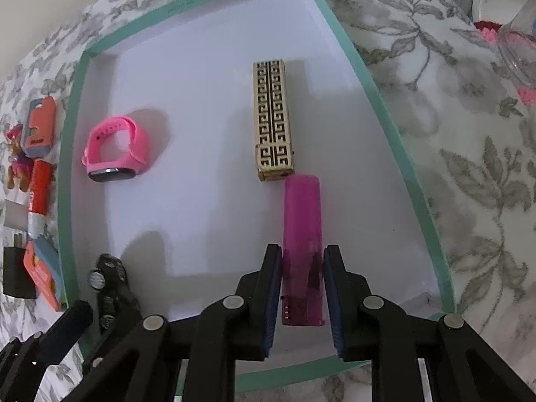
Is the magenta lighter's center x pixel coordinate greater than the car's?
yes
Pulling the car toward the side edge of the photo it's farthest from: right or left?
right
